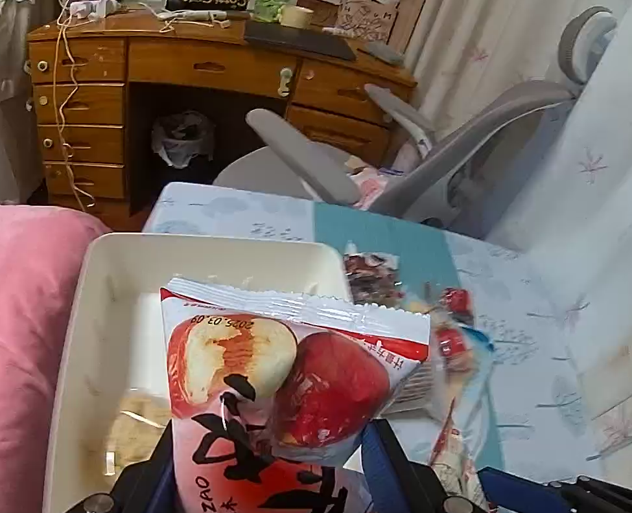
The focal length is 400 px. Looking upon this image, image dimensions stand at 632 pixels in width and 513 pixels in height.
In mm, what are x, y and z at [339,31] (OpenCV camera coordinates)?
(102, -815, 1273)

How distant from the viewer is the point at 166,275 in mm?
399

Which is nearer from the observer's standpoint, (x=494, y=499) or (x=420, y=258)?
(x=494, y=499)

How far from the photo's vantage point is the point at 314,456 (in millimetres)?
97

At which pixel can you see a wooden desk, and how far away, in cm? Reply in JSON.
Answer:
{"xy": [210, 78], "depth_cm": 106.4}

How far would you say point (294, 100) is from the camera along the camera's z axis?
3.733 feet

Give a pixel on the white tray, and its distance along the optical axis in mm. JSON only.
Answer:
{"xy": [94, 305], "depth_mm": 331}

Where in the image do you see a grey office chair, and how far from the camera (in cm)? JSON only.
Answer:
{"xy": [470, 149], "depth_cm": 55.6}

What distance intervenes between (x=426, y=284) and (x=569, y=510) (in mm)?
420

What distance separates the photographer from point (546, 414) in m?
0.459

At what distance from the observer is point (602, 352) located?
0.493 m

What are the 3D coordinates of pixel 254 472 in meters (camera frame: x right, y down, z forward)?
(-0.013, 0.049, 0.081)

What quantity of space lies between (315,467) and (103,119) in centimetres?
131.1

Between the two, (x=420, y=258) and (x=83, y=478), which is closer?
(x=83, y=478)

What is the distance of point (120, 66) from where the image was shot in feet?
3.238

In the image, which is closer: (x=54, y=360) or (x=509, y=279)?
(x=54, y=360)

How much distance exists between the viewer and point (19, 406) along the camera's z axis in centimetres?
40.4

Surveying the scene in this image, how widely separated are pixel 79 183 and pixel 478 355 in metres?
1.368

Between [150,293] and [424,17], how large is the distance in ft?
3.969

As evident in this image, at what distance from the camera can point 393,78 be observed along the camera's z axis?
108.7 cm
